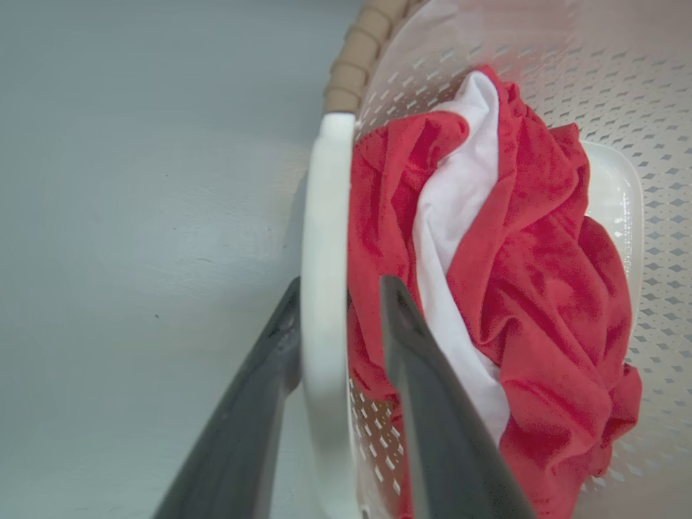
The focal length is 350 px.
Which is farther away in this picture, the surface at (x=194, y=47) or the surface at (x=500, y=122)?
A: the surface at (x=500, y=122)
B: the surface at (x=194, y=47)
-> B
I'd like the distance from the camera to the surface at (x=293, y=86).
A: 49.8 centimeters
B: 14.2 centimeters
C: 32.8 centimeters
D: 21.6 centimeters
-> D
Guess how far the surface at (x=276, y=96) is from the lens.
A: 9.8 centimeters
B: 21.4 centimeters
-> B
how far away is the surface at (x=265, y=19) from the camera in this shot
A: 14.2 centimeters
B: 6.1 centimeters
C: 9.3 centimeters
D: 21.7 centimeters
-> D
I need to know: is the surface at (x=286, y=45) over 48 centimeters from the camera?
A: No
B: Yes
-> A
How far apart are the surface at (x=194, y=47) and the surface at (x=150, y=37) in real space, point to point?
A: 3.5 centimeters
B: 2.5 centimeters
-> B
